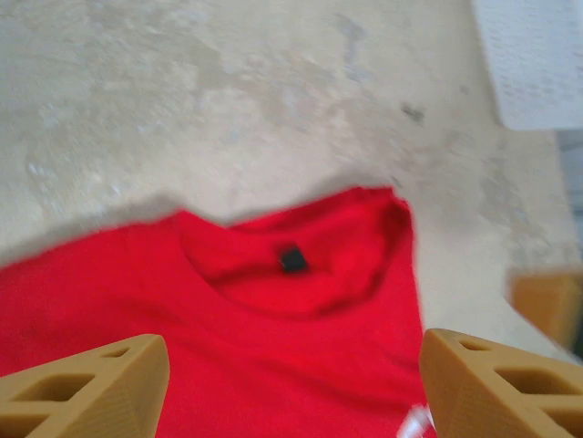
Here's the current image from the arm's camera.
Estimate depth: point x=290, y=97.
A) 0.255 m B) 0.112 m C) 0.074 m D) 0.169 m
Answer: A) 0.255 m
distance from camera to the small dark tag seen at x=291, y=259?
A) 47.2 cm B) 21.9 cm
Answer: B) 21.9 cm
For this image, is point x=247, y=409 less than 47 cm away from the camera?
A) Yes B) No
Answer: A) Yes
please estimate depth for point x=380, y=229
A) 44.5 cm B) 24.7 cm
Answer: B) 24.7 cm
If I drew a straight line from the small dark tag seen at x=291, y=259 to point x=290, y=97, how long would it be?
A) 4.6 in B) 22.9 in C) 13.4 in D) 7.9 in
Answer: A) 4.6 in
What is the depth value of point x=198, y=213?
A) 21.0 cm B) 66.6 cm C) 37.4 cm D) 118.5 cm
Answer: A) 21.0 cm
